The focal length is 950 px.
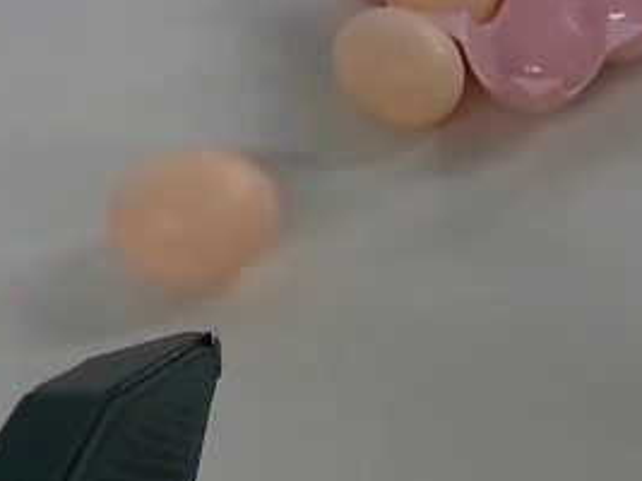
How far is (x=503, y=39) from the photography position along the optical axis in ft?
1.01

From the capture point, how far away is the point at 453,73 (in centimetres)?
29.4

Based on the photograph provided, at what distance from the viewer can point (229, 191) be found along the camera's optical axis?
0.808ft

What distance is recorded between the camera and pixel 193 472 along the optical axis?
0.328ft

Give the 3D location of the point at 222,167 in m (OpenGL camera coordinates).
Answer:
(-0.024, 0.018, -0.249)

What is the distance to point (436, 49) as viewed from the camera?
29.0cm

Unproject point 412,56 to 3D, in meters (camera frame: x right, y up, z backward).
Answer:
(0.028, 0.055, -0.290)

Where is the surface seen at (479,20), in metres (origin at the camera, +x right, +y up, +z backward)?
(0.052, 0.072, -0.311)

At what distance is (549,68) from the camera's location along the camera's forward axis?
30.4 cm

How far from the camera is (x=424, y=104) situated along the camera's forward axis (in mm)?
299

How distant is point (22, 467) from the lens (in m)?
0.07

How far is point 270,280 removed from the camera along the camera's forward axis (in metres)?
0.26
